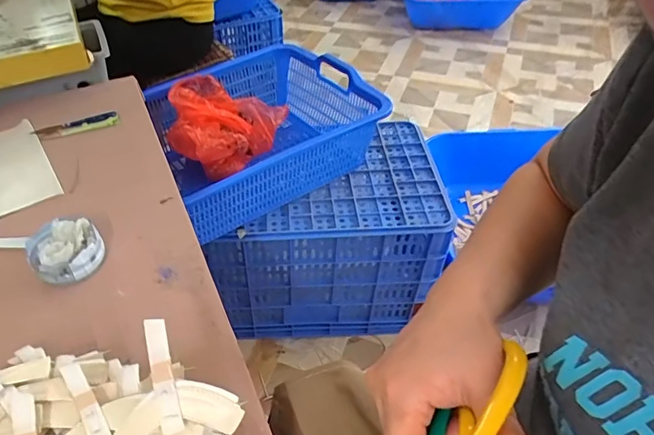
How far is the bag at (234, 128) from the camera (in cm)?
102.9
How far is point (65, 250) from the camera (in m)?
0.459
